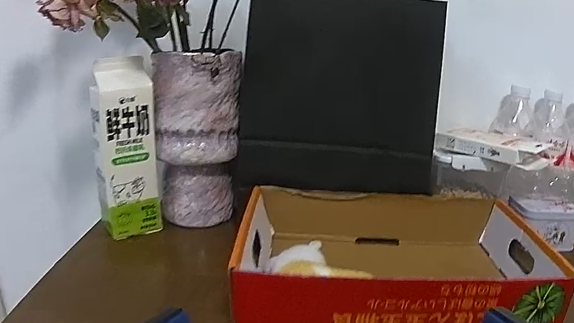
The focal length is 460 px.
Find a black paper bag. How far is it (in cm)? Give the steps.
Location: (340, 88)
Edge pixels: (244, 64), (439, 76)
Apparent span = sqrt((439 - 244)^2 + (76 - 64)^2) = 195 px
Real span ≈ 24.9 cm
Depth = focal length * real span / apparent span = 460 * 24.9 / 195 = 58.7 cm
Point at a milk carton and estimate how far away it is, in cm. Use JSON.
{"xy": [123, 107], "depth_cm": 51.4}
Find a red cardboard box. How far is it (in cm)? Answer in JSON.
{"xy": [445, 259], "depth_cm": 57.9}
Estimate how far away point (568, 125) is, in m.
0.687
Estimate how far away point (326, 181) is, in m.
0.601
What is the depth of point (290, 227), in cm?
60.2
